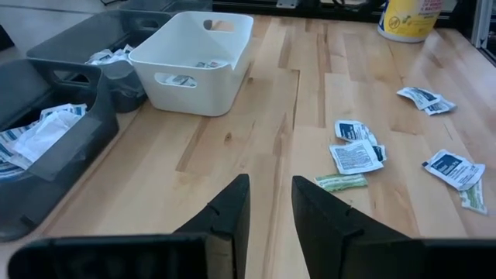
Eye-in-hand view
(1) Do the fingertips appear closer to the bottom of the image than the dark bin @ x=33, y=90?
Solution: yes
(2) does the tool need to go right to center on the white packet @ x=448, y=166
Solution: yes
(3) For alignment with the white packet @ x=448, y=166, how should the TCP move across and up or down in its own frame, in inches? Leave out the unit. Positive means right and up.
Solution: [8.9, -2.9]
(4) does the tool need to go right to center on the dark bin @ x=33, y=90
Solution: no
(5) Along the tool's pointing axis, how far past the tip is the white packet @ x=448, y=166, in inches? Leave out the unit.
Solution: 6.8
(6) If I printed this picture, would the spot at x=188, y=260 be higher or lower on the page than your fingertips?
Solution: lower
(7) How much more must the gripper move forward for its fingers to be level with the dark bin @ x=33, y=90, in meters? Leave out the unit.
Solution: 0.242
